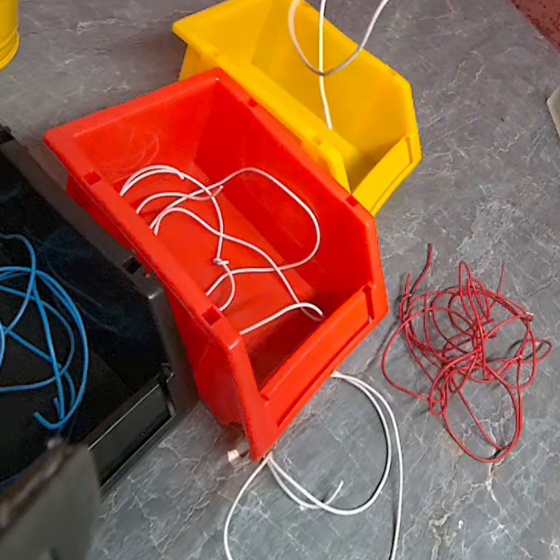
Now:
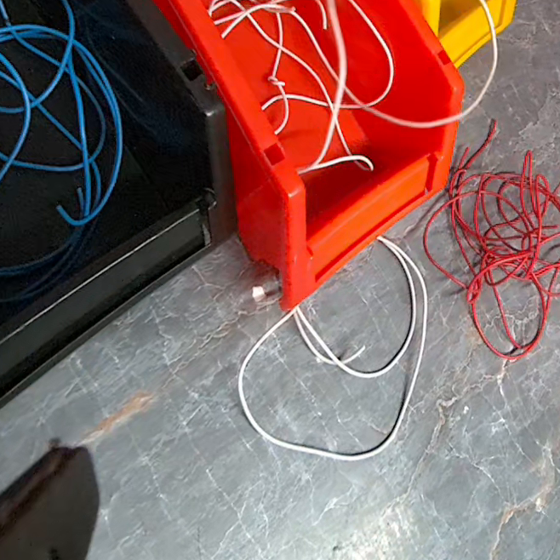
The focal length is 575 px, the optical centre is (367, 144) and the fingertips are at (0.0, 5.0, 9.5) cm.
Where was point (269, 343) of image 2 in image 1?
[251, 502]
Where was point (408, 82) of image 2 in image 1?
[329, 230]
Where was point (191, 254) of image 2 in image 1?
[158, 429]
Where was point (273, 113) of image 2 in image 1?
[222, 289]
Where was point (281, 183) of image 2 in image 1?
[220, 339]
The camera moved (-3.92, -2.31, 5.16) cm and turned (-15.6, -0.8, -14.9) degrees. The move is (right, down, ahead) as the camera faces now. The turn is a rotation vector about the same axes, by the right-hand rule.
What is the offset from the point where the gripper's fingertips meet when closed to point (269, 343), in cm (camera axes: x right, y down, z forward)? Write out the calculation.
In image 1: (251, 502)
Lens distortion: small, but non-square pixels can throw off triangulation
Depth ≈ 27.7 cm
Right of the camera ≈ -4.7 cm
Down from the camera ≈ 9.0 cm
From the fingertips = (right, down, depth) - fingertips = (-4.7, 9.0, 27.7) - (0.0, 5.0, 9.5) = (-4.7, 4.0, 18.2) cm
Between the fingers? no
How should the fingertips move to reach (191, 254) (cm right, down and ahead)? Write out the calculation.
In image 1: (158, 429)
Lens distortion: small, but non-square pixels can throw off triangulation
Depth ≈ 23.6 cm
Right of the camera ≈ -7.2 cm
Down from the camera ≈ 4.2 cm
From the fingertips = (right, down, depth) - fingertips = (-7.2, 4.2, 23.6) - (0.0, 5.0, 9.5) = (-7.2, -0.8, 14.1) cm
Between the fingers? no
